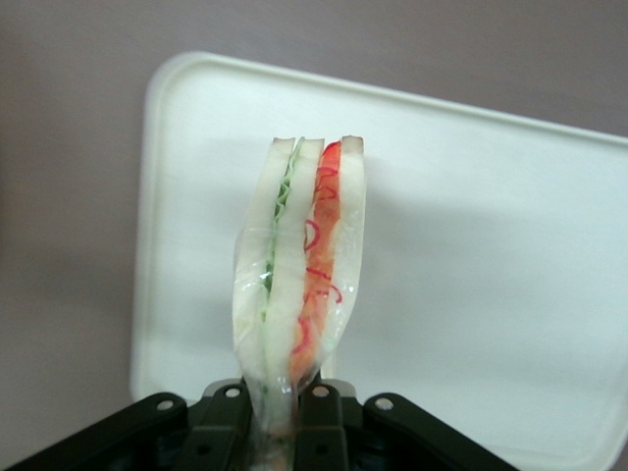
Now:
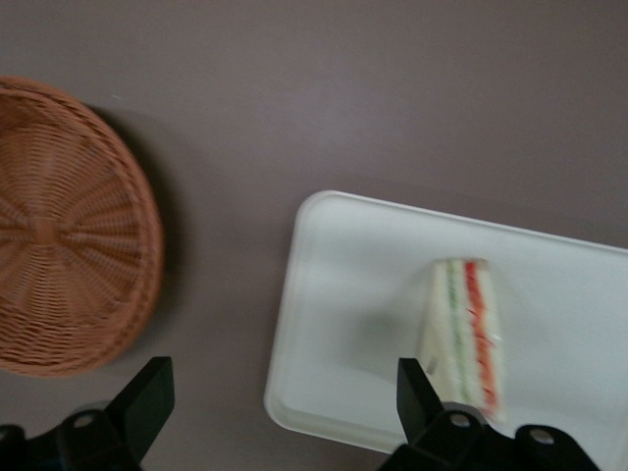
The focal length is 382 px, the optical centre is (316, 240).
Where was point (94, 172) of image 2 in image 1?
out of view
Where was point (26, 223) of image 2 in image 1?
out of view
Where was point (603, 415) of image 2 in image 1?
[598, 379]
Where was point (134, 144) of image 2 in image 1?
out of view
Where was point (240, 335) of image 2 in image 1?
[95, 299]
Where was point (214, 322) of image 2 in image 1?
[51, 282]
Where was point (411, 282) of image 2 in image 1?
hidden
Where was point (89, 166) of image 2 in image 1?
out of view
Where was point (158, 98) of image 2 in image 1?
out of view
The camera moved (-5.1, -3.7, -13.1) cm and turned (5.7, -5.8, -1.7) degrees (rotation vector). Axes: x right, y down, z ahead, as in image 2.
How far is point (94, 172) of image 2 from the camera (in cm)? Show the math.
In image 1: out of view, so can't triangulate
Depth ≈ 38.7 cm
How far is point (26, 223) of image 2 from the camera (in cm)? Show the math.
In image 1: out of view, so can't triangulate
Depth ≈ 40.7 cm
